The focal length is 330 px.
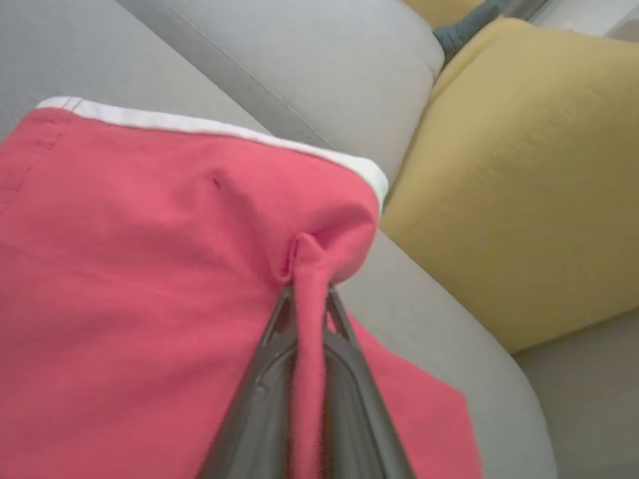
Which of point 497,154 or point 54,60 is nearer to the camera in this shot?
point 54,60

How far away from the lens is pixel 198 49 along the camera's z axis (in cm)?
48.5

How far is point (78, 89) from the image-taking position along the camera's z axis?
23.8cm

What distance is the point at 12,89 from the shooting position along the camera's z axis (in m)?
0.20

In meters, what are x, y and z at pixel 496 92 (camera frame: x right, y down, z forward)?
(0.263, -0.218, 0.512)

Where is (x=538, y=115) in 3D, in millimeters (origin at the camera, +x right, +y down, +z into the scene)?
(244, -139, 384)

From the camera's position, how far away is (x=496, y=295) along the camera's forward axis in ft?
1.54

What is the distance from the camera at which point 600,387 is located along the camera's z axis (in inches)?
15.81

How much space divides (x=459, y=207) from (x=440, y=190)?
0.113 feet

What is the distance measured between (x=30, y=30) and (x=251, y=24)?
1.295 feet

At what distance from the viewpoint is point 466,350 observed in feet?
1.24

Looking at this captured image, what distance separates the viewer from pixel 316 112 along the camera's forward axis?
0.54 metres

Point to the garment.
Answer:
(143, 266)

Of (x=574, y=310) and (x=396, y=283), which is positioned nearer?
(x=396, y=283)

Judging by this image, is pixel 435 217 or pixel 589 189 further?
pixel 435 217

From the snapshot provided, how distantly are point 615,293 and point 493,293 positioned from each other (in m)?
0.14

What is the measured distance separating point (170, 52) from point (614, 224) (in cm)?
53.0

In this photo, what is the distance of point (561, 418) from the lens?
41.0cm
